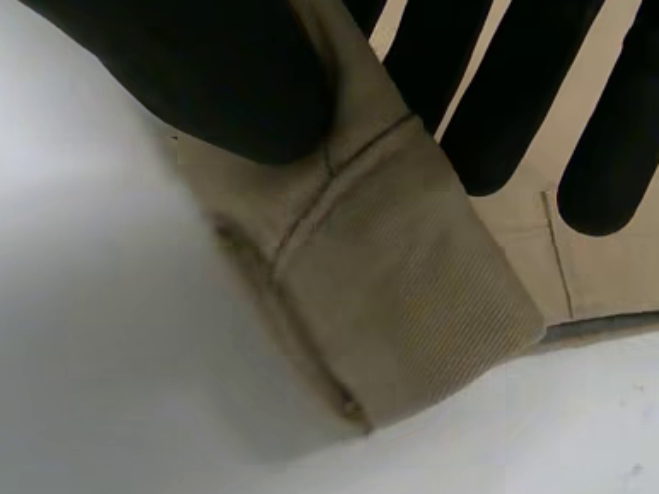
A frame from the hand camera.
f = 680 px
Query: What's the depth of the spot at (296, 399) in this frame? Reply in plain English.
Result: Somewhere near 22.5 cm.
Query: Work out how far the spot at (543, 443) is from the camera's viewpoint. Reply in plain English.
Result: 26.2 cm or so.
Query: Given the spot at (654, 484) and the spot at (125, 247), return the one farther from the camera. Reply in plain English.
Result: I think the spot at (654, 484).
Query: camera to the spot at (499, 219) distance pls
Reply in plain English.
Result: Looks like 27.6 cm.
